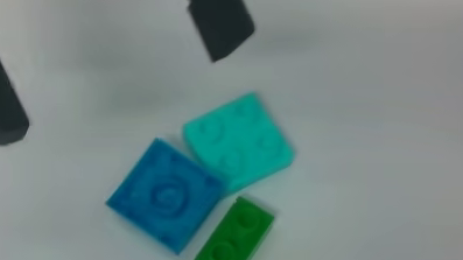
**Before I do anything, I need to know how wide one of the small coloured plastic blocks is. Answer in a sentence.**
I'd estimate 3.2 centimeters.

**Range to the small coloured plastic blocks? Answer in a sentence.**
Its depth is about 25.1 centimeters.

